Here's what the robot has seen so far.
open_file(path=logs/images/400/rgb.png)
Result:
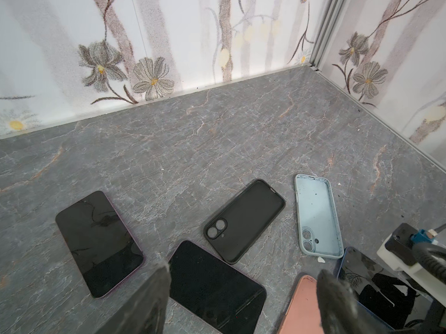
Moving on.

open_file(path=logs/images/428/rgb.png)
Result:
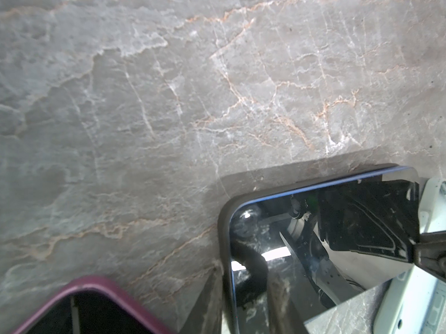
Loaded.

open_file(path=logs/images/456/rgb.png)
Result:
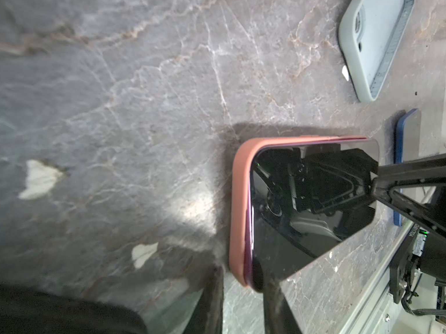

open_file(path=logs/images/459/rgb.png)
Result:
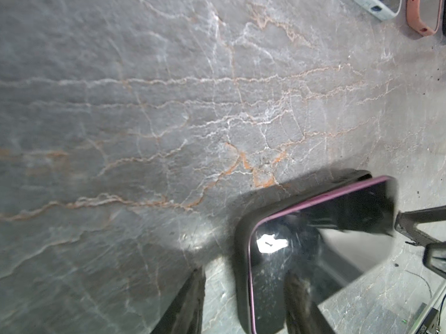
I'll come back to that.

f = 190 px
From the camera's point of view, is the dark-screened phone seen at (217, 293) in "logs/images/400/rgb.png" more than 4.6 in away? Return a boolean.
true
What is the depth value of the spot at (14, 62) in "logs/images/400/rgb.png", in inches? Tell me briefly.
15.3 in.
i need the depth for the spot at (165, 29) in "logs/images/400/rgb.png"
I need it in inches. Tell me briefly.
Close to 18.0 in.
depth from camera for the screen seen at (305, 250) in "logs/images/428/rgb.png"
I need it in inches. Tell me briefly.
That's 4.0 in.
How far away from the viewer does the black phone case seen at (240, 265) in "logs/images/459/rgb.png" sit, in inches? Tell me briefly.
4.2 in, roughly.
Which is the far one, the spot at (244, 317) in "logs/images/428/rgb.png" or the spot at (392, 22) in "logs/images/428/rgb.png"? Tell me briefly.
It would be the spot at (392, 22) in "logs/images/428/rgb.png".
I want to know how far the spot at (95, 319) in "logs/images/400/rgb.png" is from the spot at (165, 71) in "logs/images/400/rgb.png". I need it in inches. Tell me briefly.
About 19.0 in apart.
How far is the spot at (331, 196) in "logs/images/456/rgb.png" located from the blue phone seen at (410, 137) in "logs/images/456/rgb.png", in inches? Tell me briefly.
Straight line: 7.9 in.
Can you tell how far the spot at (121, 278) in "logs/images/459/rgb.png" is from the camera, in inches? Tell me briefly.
Depth: 3.3 in.
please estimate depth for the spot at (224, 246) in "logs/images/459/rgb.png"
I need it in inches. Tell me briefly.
4.2 in or so.
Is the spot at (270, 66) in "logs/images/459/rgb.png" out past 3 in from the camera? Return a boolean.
true
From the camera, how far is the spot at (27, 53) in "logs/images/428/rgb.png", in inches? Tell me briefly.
Maybe 3.0 in.
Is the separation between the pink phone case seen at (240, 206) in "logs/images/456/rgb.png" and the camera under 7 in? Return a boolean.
true
